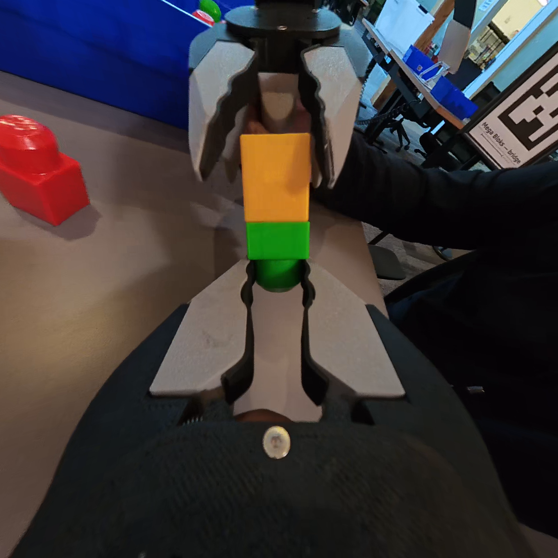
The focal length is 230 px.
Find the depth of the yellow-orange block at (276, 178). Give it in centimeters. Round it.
Roughly 11 cm
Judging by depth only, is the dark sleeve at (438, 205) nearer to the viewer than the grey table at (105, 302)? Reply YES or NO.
NO
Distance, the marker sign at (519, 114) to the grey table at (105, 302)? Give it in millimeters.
Roughly 1097 mm
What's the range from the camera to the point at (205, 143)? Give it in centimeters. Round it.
Roughly 10 cm
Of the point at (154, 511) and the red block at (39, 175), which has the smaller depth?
The point at (154, 511)
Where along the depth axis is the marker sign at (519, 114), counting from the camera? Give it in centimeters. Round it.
Roughly 69 cm
